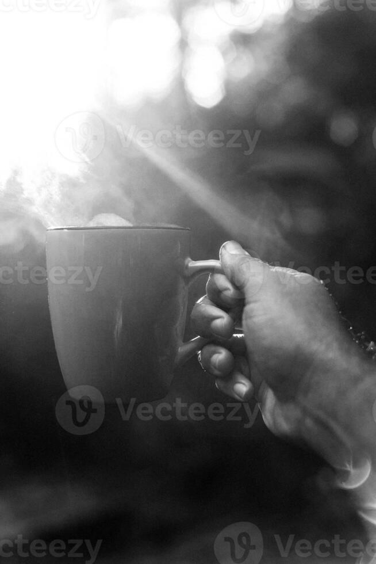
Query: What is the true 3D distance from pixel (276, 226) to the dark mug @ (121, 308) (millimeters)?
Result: 237 mm.
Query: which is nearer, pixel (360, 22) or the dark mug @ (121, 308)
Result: The dark mug @ (121, 308).
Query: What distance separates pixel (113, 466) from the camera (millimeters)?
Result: 600 mm.
